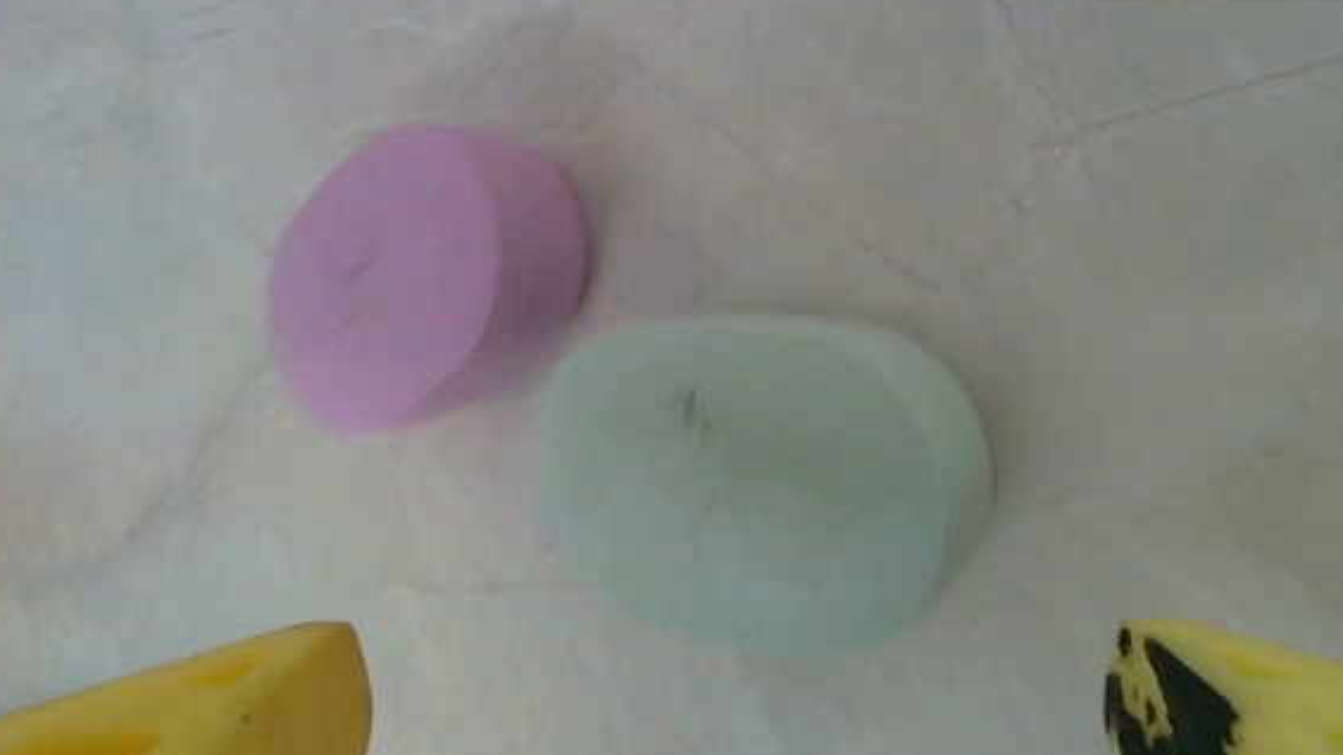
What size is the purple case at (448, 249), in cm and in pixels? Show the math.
Physical size: about 5.9 cm
Endpoints: (288, 382), (551, 165)
Apparent size = sqrt((551 - 288)^2 + (382 - 165)^2) = 341 px
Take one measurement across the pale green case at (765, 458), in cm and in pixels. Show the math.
Physical size: about 4.1 cm
Endpoints: (765, 313), (765, 653)
Apparent size = 653 - 313 = 340 px
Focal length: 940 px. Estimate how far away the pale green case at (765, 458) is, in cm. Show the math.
Depth = focal length * physical size / apparent size = 940 * 4.1 / 340 = 11.3 cm
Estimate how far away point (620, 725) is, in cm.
15.6
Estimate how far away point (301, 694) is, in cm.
8.1
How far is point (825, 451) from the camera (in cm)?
10.4
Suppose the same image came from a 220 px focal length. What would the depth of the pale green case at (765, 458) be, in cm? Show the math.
Depth = focal length * physical size / apparent size = 220 * 4.1 / 340 = 2.7 cm
